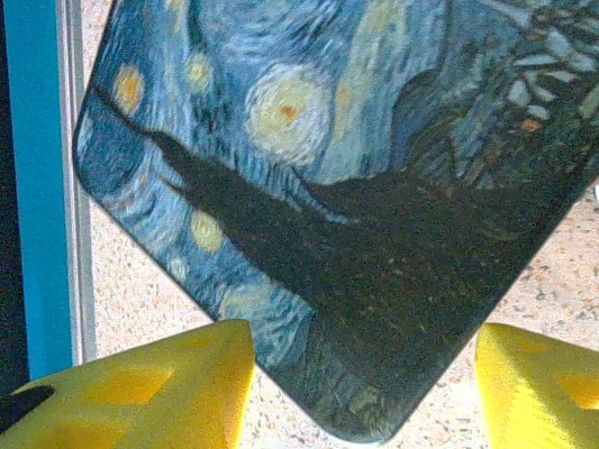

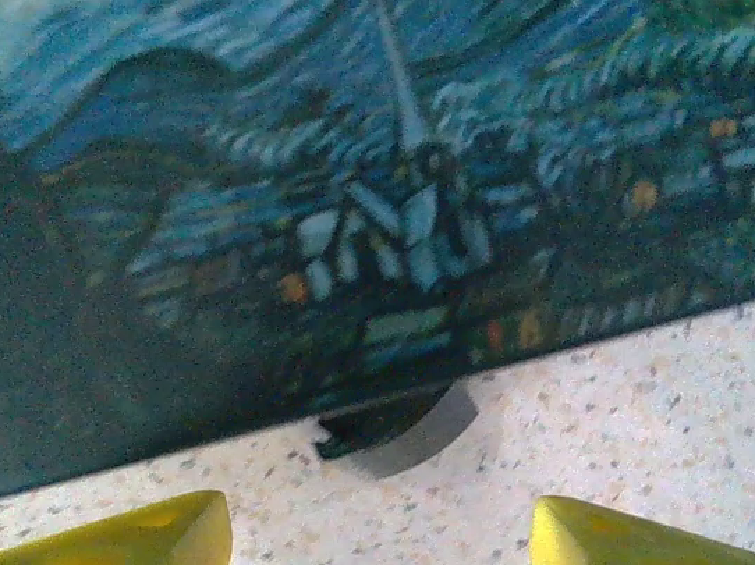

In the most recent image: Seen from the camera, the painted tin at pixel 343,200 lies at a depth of 2.1in.
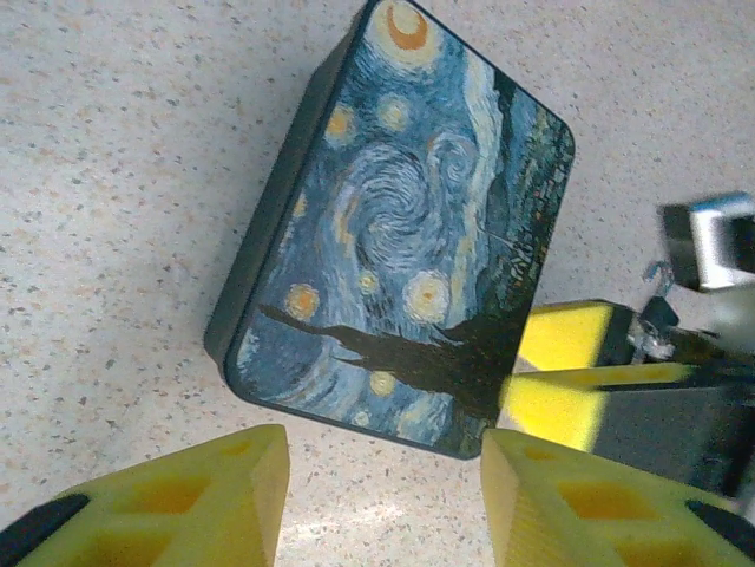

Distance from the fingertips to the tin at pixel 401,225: 4.4in.
